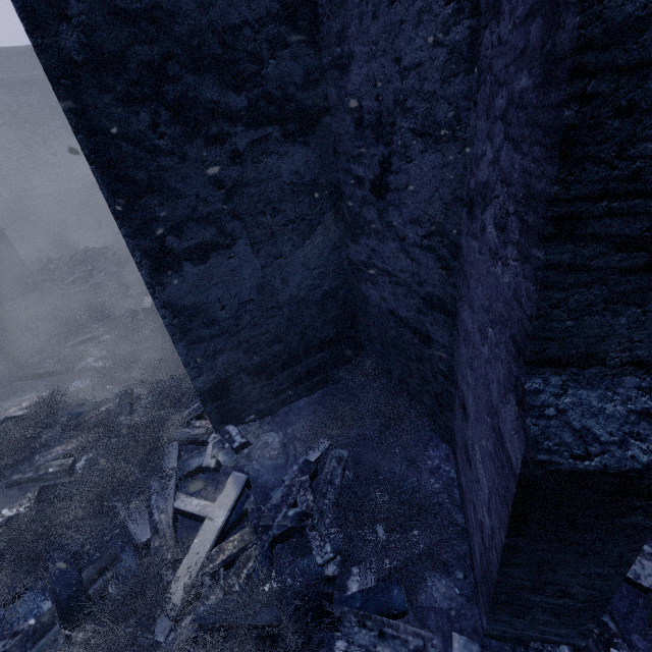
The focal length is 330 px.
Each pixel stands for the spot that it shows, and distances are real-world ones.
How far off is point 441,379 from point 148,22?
4201mm

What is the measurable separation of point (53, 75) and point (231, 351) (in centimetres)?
292

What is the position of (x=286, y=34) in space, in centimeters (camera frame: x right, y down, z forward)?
(-38, -282, 315)

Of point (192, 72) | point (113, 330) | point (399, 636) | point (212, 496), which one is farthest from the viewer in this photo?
point (113, 330)

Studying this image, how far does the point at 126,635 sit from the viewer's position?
8.59 feet

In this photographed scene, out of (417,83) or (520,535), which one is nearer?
(520,535)

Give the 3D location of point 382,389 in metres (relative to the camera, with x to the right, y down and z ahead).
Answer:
(0.82, 0.93, 4.75)

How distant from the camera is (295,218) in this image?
387 cm

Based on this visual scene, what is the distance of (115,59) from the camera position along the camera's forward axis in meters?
2.66

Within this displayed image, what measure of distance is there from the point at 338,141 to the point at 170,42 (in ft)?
5.73

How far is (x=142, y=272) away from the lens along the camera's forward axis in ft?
10.9

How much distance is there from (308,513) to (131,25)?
4591mm

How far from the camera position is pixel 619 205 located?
1.06 metres

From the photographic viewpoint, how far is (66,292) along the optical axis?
1065 centimetres

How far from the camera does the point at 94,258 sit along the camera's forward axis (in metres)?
13.5

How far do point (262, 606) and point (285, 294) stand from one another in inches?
122

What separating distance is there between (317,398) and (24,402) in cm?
525

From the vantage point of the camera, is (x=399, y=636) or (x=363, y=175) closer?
(x=399, y=636)

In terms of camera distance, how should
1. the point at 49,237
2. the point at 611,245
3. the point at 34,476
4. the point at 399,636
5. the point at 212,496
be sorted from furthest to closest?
the point at 49,237 → the point at 34,476 → the point at 212,496 → the point at 399,636 → the point at 611,245

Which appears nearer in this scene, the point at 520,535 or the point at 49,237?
the point at 520,535

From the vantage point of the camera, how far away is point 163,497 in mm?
3686

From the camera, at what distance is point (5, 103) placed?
62.6 feet

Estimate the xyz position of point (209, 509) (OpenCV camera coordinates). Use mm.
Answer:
(-1259, 1984, 3518)
